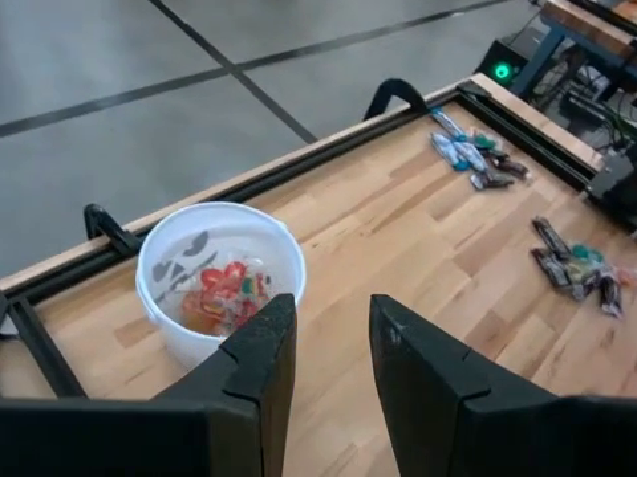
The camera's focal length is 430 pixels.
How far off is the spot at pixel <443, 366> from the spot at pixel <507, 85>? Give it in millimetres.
2530 millimetres

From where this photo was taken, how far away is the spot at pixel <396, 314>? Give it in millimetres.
91 millimetres

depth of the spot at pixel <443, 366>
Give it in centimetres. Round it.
7 centimetres

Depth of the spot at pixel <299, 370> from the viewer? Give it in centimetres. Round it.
46 centimetres

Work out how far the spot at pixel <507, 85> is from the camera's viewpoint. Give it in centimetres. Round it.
227 centimetres

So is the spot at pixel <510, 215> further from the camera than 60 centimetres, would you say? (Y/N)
Y

